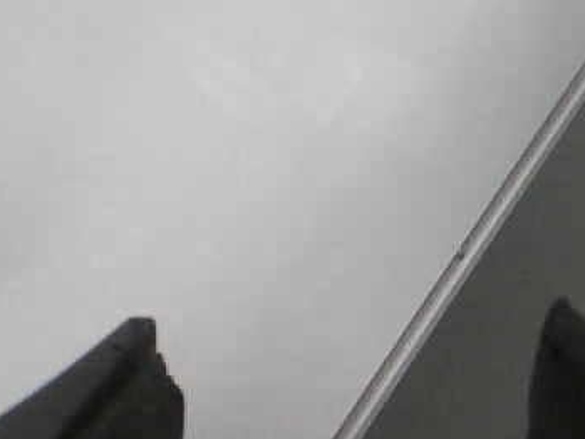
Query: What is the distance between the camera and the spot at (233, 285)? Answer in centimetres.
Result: Roughly 37.4 cm.
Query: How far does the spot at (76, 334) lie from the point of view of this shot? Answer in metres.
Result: Around 0.340 m.
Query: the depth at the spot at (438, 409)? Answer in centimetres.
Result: Estimated at 111.3 cm.
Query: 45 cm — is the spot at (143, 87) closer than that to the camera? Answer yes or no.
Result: Yes.
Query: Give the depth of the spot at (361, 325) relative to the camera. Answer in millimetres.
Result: About 423 mm.
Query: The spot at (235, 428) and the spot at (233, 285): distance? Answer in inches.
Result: 2.9 in or so.
